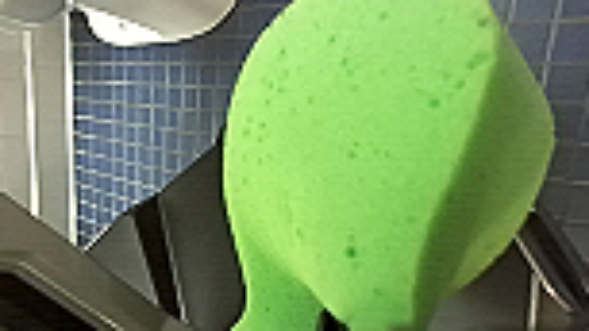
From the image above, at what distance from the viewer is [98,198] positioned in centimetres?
101.6

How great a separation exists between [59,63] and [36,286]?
1036 millimetres

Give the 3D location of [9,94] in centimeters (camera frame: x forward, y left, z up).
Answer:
(93.5, 79.4, 19.9)

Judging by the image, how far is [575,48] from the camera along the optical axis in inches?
17.10

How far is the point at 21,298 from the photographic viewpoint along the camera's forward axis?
0.752ft

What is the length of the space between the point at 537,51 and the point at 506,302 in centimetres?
37.8

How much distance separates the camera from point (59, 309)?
0.240 m

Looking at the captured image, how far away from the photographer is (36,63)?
0.971 metres

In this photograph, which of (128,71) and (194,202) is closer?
(194,202)

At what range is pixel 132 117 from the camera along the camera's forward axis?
0.898 m

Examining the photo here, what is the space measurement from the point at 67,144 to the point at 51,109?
11.5 cm

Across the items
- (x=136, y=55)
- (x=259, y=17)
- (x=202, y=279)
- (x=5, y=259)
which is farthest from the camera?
(x=136, y=55)

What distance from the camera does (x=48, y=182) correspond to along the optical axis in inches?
40.45

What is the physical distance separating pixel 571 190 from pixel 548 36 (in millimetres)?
209

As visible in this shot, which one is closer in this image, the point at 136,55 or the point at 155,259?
the point at 155,259

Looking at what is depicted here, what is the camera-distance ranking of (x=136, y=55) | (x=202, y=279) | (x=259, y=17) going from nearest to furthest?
(x=202, y=279), (x=259, y=17), (x=136, y=55)

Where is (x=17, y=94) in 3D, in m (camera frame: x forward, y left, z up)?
(0.951, 0.785, 0.202)

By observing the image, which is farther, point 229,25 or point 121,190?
point 121,190

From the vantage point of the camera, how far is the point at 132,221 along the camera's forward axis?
1.598 feet

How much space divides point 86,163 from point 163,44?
0.485 meters

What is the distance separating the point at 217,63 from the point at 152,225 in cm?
39.0

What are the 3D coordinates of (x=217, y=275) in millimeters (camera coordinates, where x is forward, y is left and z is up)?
(448, 103, -147)

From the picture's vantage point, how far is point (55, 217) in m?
1.056
